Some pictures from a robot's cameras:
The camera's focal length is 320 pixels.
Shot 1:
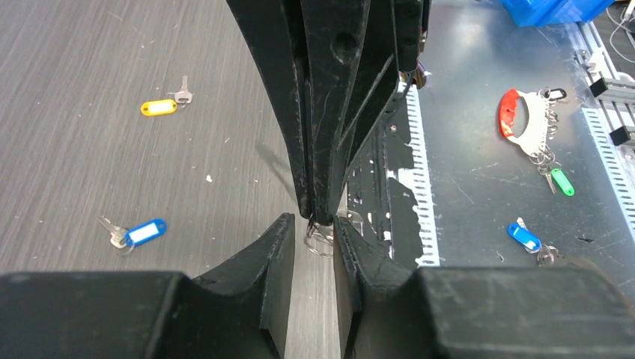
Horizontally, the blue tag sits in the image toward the left.
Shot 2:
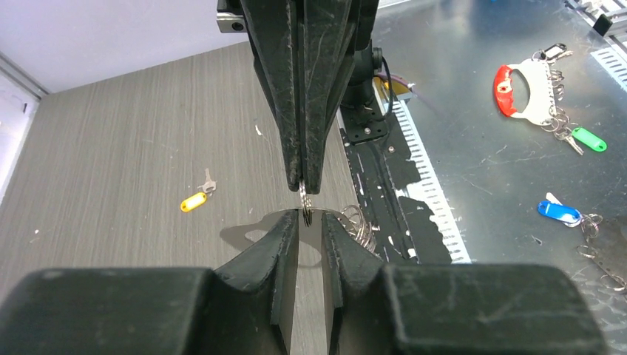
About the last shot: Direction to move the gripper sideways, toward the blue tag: right.
